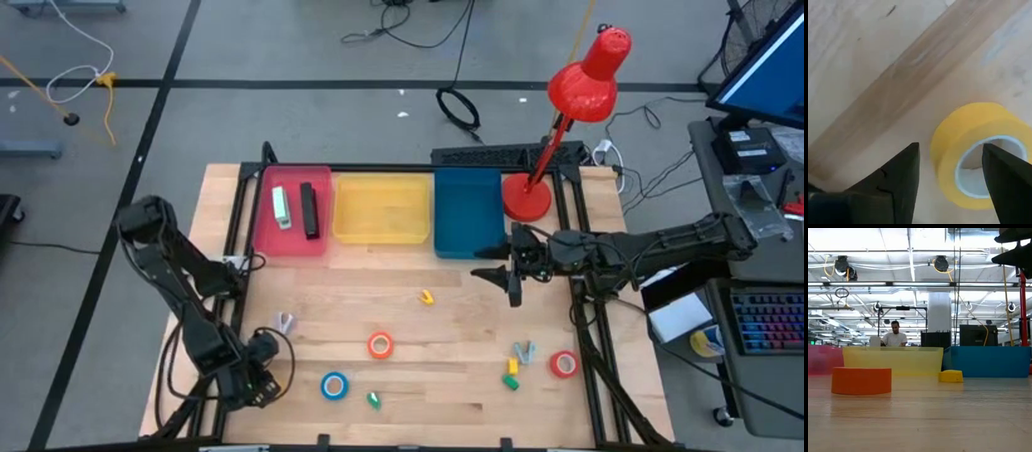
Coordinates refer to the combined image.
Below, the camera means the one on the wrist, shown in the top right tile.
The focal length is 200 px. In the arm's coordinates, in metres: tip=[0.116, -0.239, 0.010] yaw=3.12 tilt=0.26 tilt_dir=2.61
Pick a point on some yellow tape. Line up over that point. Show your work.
Yellow tape: pixel (966, 129)
Going straight down, the gripper lands at: (949, 149)
Gap right in the picture: about 0.008 m
Gap up in the picture: about 0.013 m
Picture right, in the arm's axes = (cos(yaw), sin(yaw)) = (cos(3.12), sin(3.12)) = (-1.000, 0.022)
Picture up, in the arm's axes = (-sin(yaw), cos(yaw)) = (-0.022, -1.000)
Move = gap right * picture right + gap up * picture up = 0.008 * (-1.000, 0.022) + 0.013 * (-0.022, -1.000) = (-0.008, -0.013) m
Target = tip + move = (0.116, -0.239) + (-0.008, -0.013) = (0.108, -0.252) m
Distance to move = sqrt((-0.008)^2 + (-0.013)^2) = 0.015 m
Lined up already (within 0.02 m)? 0.015 < 0.02, so yes
